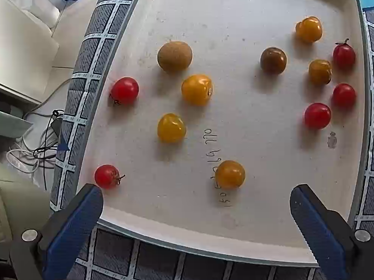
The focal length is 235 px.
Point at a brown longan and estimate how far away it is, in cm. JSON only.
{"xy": [174, 55], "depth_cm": 17.6}
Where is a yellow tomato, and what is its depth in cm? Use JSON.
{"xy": [171, 128], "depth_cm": 17.1}
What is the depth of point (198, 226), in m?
0.173
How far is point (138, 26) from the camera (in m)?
0.201
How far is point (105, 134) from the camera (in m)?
0.186
